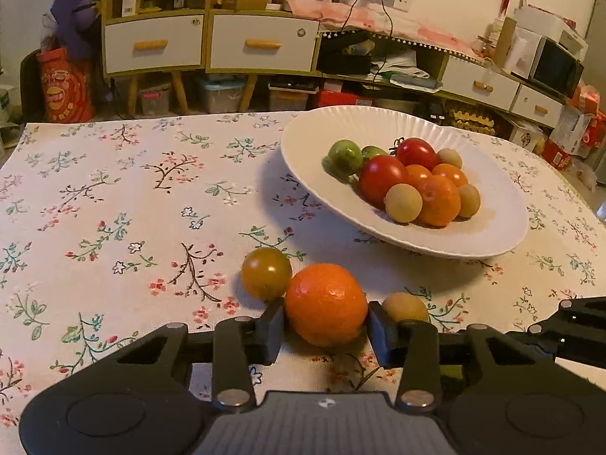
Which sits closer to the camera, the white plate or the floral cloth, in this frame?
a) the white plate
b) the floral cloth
b
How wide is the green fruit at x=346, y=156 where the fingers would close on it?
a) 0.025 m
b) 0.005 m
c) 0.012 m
a
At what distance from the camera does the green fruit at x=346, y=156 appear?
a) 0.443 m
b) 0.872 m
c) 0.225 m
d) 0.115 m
c
